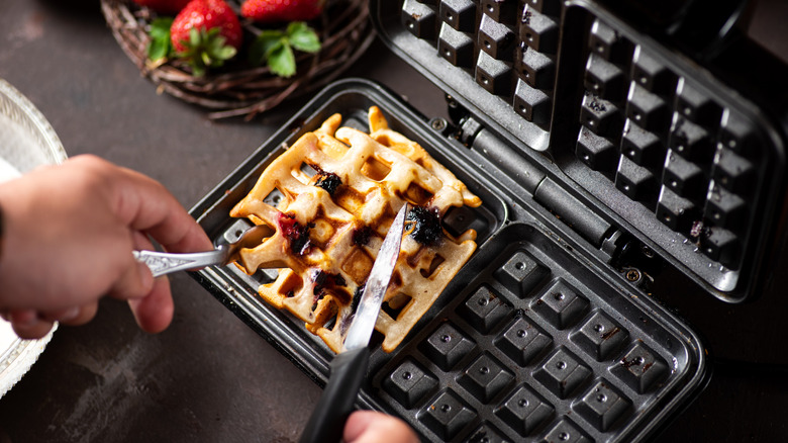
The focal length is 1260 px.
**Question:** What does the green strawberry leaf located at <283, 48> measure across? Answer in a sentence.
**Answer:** The span of the green strawberry leaf located at <283, 48> from edge to edge is 2.7 centimetres.

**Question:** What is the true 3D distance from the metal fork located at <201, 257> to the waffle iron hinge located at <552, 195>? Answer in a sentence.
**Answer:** The vector from the metal fork located at <201, 257> to the waffle iron hinge located at <552, 195> has a length of 17.8 centimetres.

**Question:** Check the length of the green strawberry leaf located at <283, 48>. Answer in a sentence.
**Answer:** The longest measurement of the green strawberry leaf located at <283, 48> is around 4.1 centimetres.

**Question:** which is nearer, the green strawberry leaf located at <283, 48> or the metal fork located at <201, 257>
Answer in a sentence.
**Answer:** Checking the green strawberry leaf located at <283, 48> against the metal fork located at <201, 257>, the one with less depth is the metal fork.

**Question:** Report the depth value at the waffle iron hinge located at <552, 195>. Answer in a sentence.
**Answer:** The waffle iron hinge located at <552, 195> lies at roughly 62.0 centimetres from the camera.

